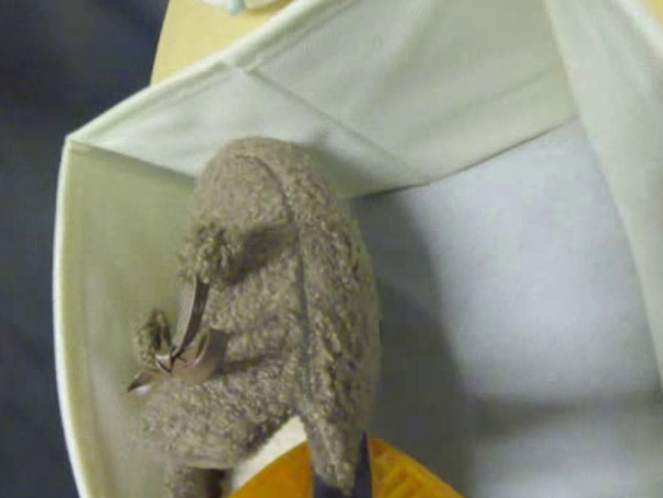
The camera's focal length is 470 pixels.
Depth-wise, the surface at (134, 220) exceeds the surface at (447, 65) by 4cm.
Between the surface at (366, 383) and the surface at (111, 244), the more distant from the lens is the surface at (111, 244).
The distance from the camera to the surface at (447, 246) is 24cm.
From the camera's viewpoint, the closer of the surface at (584, 474) and the surface at (222, 35) is the surface at (584, 474).
The surface at (222, 35) and the surface at (134, 220) sit about 33cm from each other.
A straight line from the surface at (111, 244) to the surface at (584, 474) would be 25cm long.
Measured in 3D, the distance from the surface at (366, 383) to the surface at (447, 65) is 13cm.
